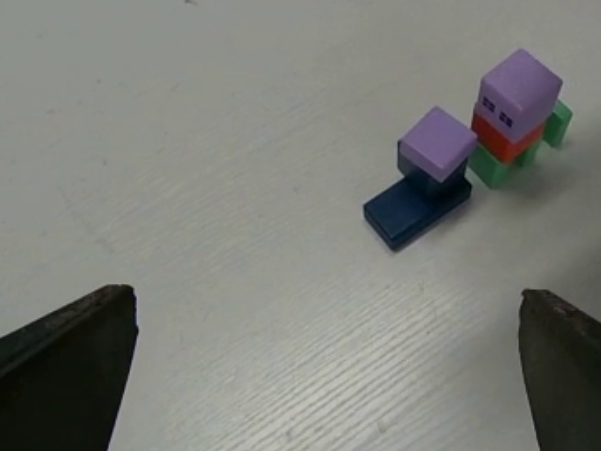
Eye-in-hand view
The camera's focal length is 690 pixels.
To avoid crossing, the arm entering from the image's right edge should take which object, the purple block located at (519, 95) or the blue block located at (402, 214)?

the purple block

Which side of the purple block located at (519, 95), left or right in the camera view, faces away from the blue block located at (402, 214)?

right

